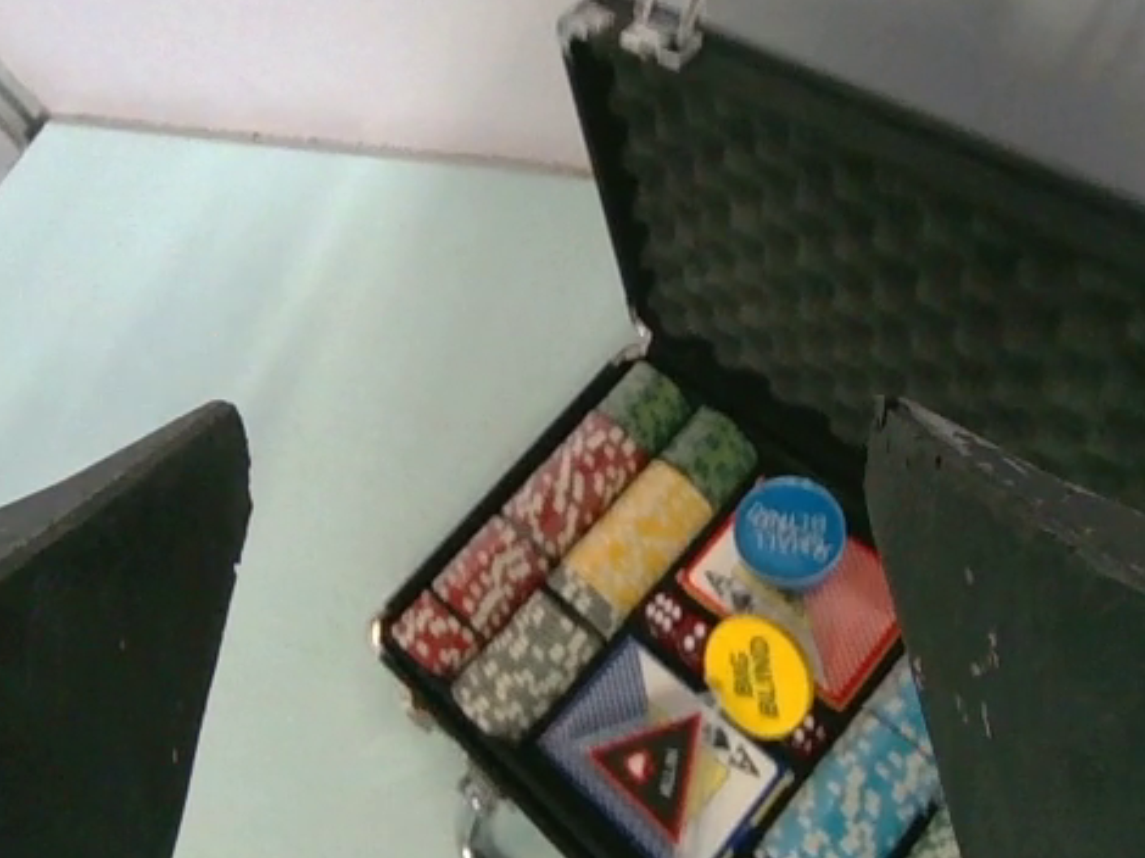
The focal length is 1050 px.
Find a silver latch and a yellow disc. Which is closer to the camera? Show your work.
Silver latch: at (661, 35), depth ≈ 38.1 cm
Yellow disc: at (753, 669), depth ≈ 43.8 cm
Compare the depths: 38.1 < 43.8
Answer: silver latch
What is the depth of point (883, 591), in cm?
45.8
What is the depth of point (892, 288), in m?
0.382
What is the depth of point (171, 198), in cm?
79.2
